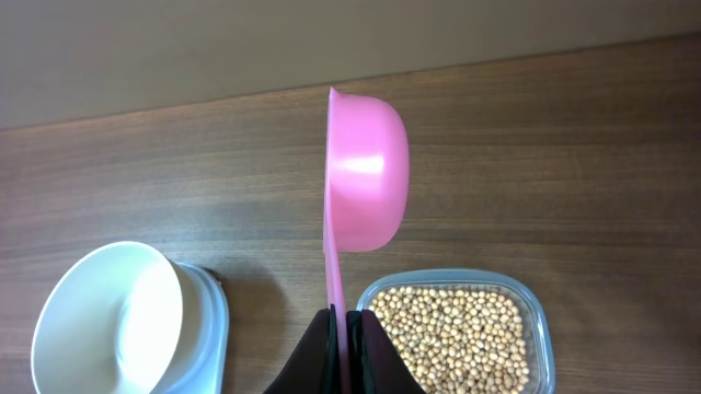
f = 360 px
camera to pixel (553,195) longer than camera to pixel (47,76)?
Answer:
no
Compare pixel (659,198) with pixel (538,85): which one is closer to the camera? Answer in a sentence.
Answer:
In the comparison between pixel (659,198) and pixel (538,85), the closer to the camera is pixel (659,198).
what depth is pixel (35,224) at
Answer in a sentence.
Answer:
The distance between the lens and pixel (35,224) is 549 millimetres.
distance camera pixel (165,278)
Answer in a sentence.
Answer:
The depth of pixel (165,278) is 400 millimetres.
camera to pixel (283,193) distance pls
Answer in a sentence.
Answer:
In camera coordinates, pixel (283,193) has a depth of 468 millimetres.
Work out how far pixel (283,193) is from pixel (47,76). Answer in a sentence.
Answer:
A string stretched from pixel (283,193) to pixel (47,76) would measure 398 millimetres.
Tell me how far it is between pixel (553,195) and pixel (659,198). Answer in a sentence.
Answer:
A string stretched from pixel (553,195) to pixel (659,198) would measure 100 millimetres.
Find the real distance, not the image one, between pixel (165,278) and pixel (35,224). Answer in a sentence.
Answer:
Taking depth into account, pixel (165,278) and pixel (35,224) are 322 millimetres apart.
